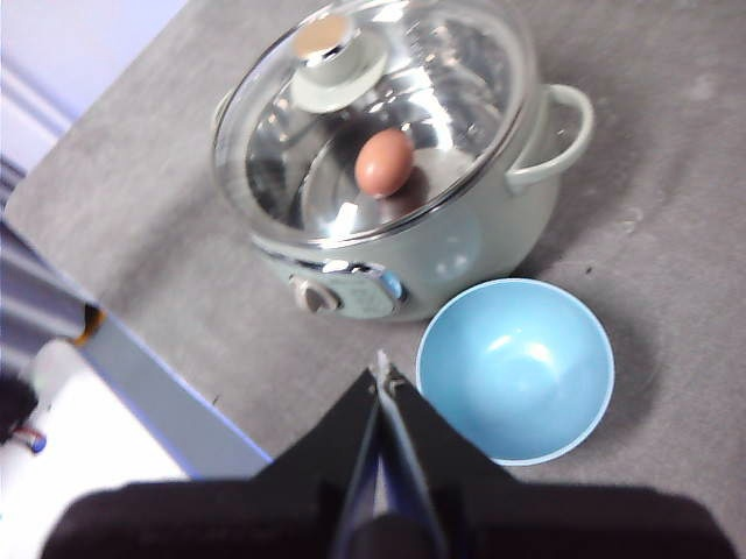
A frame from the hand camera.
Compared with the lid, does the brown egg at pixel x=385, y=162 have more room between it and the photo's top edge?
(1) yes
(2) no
1
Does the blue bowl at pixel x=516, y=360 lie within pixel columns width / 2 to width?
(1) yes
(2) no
1
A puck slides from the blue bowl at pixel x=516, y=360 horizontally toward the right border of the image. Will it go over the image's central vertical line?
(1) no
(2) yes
1
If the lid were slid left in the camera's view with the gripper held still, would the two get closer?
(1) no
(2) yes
2
